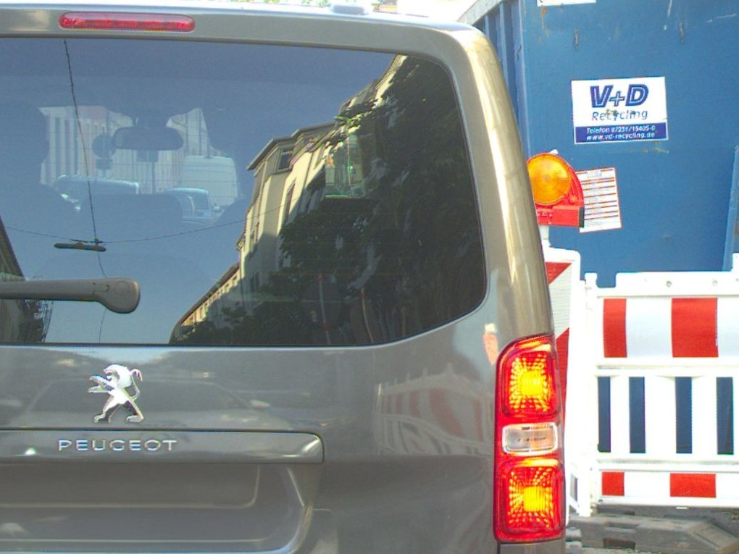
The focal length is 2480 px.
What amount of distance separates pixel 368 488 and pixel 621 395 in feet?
23.5

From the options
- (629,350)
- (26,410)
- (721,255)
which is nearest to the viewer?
(26,410)

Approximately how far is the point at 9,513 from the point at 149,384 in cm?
36

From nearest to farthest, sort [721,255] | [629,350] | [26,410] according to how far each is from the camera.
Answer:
[26,410] < [629,350] < [721,255]

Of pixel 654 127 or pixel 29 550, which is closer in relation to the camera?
pixel 29 550

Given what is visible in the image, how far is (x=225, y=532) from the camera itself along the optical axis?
186 inches

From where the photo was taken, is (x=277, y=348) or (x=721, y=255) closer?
(x=277, y=348)

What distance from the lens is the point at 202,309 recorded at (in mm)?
4754

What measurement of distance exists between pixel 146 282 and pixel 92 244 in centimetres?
13

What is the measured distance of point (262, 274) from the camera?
190 inches

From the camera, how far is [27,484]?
472 cm

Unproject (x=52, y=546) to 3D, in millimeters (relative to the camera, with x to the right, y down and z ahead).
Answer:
(-589, 497, 4660)

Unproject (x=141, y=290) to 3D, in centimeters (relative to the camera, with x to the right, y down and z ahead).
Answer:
(-43, 2, 472)

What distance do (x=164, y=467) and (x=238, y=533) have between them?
191mm

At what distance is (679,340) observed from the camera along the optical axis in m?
10.3

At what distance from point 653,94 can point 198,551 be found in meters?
7.21

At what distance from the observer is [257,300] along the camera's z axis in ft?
15.6

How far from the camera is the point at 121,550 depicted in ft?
15.5

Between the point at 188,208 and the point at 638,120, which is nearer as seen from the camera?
the point at 188,208

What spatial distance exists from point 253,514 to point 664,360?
5820 mm

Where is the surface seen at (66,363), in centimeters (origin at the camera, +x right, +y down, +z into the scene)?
(-57, 16, 473)

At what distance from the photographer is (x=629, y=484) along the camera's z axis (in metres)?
10.3

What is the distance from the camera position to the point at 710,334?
10341mm
